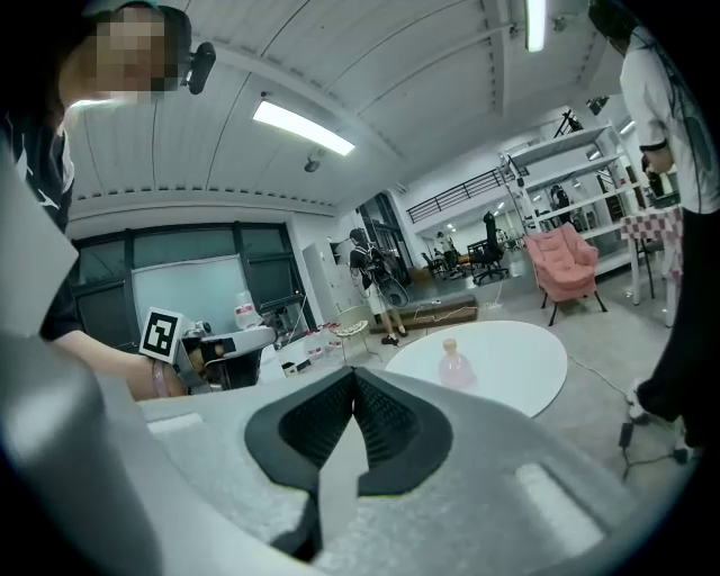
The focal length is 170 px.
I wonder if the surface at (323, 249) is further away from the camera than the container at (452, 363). yep
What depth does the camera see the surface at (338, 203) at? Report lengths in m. 3.713 m
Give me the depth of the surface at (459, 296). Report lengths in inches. 101.9 in
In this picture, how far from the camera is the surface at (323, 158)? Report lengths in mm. 2171 mm
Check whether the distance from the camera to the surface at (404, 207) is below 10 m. yep
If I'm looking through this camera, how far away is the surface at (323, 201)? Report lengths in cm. 345.8 cm
